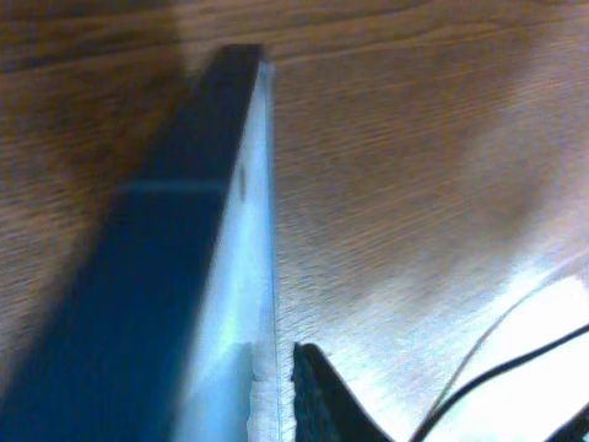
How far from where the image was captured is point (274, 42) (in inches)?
3.30

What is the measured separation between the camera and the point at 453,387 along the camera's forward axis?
8.86 inches

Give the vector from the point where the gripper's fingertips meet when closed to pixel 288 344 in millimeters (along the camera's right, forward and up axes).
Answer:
(3, 34, -6)

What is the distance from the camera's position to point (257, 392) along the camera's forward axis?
0.123 metres

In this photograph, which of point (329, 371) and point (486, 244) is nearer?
point (329, 371)

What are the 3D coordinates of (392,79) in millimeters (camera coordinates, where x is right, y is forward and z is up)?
(26, 106, 37)

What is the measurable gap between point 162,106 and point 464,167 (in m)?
0.106

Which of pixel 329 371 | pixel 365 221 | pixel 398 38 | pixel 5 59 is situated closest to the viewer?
pixel 5 59

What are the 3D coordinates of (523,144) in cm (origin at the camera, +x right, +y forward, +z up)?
(8.8, 15.6, 2.9)

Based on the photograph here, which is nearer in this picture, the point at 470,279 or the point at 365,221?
the point at 365,221

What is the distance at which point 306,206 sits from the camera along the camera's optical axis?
10.8cm

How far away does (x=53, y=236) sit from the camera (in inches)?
2.98

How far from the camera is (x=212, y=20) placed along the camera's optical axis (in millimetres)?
75

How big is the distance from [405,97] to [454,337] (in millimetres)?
133

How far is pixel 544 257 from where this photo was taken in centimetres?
21.5

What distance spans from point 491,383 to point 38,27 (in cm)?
29.1

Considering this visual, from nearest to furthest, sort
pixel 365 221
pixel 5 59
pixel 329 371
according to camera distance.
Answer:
pixel 5 59 → pixel 329 371 → pixel 365 221

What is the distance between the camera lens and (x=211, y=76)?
3.09 inches

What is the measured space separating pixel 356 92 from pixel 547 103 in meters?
0.095

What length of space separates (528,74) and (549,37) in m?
0.013

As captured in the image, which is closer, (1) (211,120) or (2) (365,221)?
(1) (211,120)

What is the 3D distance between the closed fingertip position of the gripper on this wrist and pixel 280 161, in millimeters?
49

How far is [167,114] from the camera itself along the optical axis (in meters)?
0.078

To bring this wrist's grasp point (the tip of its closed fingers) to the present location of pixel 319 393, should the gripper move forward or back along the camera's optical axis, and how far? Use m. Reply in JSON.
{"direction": "back", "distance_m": 0.020}

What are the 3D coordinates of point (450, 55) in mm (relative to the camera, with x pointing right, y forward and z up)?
(44, 114, 47)

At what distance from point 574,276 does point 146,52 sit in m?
0.284

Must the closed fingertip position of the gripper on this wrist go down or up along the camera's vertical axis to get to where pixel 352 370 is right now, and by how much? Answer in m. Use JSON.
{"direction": "down", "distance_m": 0.025}
